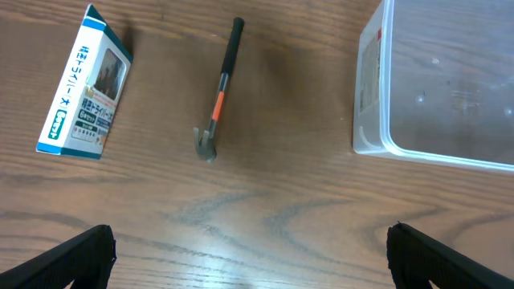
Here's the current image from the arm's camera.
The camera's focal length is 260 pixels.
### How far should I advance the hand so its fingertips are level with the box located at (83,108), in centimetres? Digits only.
16.6

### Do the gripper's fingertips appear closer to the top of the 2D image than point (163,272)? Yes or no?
yes

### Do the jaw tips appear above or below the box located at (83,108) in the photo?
below

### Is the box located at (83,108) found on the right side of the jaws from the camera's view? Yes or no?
no

